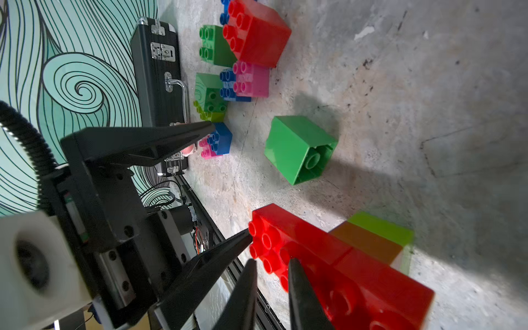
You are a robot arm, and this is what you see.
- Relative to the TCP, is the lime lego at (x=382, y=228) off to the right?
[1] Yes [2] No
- [1] Yes
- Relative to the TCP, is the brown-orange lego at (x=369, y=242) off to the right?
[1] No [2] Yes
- [2] Yes
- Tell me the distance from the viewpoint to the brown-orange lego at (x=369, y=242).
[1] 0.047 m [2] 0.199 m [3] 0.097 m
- [3] 0.097 m
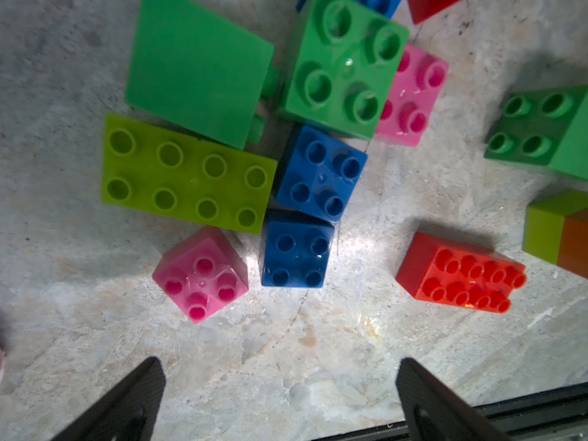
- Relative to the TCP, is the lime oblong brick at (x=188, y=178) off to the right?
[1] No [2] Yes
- [1] No
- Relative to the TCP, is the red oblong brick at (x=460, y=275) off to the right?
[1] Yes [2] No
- [1] Yes
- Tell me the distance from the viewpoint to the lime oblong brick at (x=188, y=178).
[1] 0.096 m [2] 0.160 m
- [1] 0.096 m
